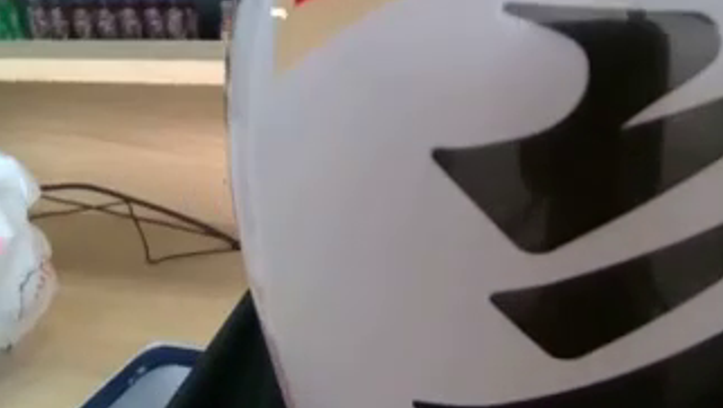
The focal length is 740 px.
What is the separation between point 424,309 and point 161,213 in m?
0.731

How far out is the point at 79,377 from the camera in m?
0.496

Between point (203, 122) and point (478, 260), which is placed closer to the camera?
point (478, 260)

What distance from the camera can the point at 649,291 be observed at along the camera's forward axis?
0.191ft

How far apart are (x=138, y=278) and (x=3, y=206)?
12.3 cm

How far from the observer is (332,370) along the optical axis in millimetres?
71

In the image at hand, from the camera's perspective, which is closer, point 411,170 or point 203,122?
point 411,170

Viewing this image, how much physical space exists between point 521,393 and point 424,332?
1.0 centimetres

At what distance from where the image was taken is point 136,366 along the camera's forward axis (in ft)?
1.185

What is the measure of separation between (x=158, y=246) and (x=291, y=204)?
66.7 centimetres

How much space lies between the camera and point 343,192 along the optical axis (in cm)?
6.2

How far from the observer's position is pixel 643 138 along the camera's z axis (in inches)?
2.13

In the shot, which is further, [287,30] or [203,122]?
[203,122]

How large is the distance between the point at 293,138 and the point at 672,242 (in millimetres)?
33

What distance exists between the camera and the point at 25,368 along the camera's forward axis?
514mm

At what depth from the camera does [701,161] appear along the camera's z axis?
0.179ft

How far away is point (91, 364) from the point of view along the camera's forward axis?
1.679ft

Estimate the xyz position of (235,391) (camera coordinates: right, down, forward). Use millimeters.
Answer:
(-15, 23, 92)

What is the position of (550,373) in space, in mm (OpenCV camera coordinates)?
(17, 15, 62)

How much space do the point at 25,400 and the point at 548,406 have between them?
0.478 metres

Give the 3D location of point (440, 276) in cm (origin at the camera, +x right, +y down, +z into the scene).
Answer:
(0.7, 0.6, 6.1)
